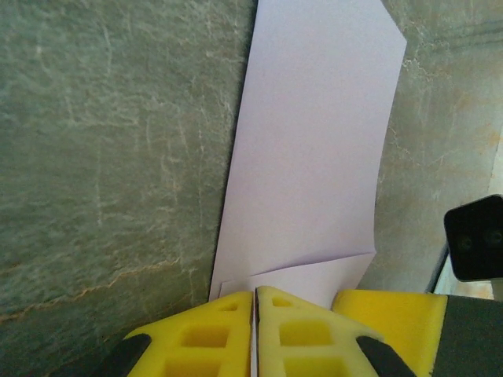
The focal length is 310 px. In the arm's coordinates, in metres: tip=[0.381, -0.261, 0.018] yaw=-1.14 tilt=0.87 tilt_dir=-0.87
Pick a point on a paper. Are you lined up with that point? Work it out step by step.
Paper: at (325, 60)
Where the gripper would land if it went straight down: (241, 298)
Gap right in the image ≈ 0.044 m
Gap up in the image ≈ 0.073 m
Image right, in the arm's axes = (cos(yaw), sin(yaw)) = (cos(-1.14), sin(-1.14)) = (0.418, -0.909)
Image up, in the arm's axes = (-sin(yaw), cos(yaw)) = (0.909, 0.418)
Move = gap right * image right + gap up * image up = 0.044 * (0.418, -0.909) + 0.073 * (0.909, 0.418) = (0.085, -0.009) m
Goal = tip + move = (0.381, -0.261) + (0.085, -0.009) = (0.466, -0.270) m
Length of the move = sqrt(0.085^2 + (-0.009)^2) = 0.085 m
Lined up (within 0.02 m)? 0.085 >= 0.02, so no
